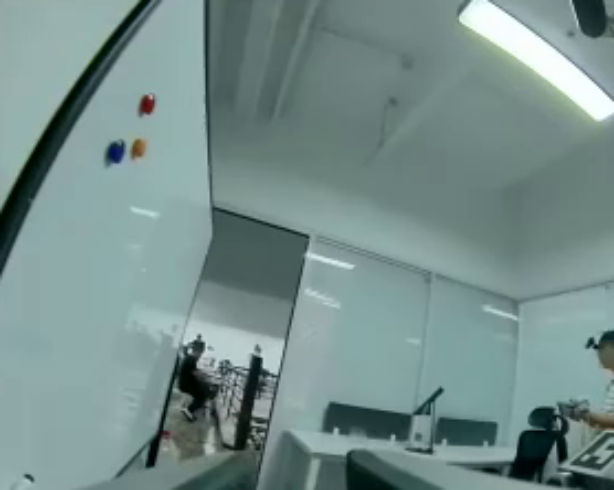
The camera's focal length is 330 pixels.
1. Quick one: the spot at pixel 321,469 nearer the lens than the spot at pixel 341,190? True or false?
true
2. need distance the spot at pixel 316,402 to the spot at pixel 341,190
(in m)
1.78 meters
3. Figure out whether the spot at pixel 316,402 or the spot at pixel 51,109 is nearer the camera.
the spot at pixel 51,109
